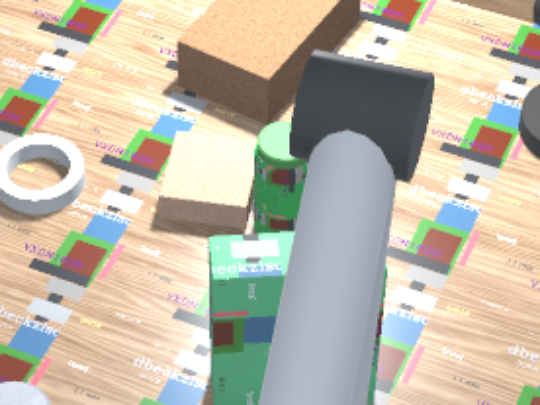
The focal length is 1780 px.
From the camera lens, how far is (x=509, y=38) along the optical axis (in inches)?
89.75

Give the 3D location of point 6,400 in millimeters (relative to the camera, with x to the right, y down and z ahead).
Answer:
(-274, 206, 1839)

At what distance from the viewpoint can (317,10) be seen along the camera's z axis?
2196 mm

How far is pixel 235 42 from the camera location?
215.7 cm

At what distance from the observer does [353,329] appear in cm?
111.6

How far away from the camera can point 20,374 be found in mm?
1905

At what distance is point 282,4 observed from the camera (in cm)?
220.3

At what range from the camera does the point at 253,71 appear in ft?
6.962

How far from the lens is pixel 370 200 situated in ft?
3.745

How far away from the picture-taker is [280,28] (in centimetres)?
217.4
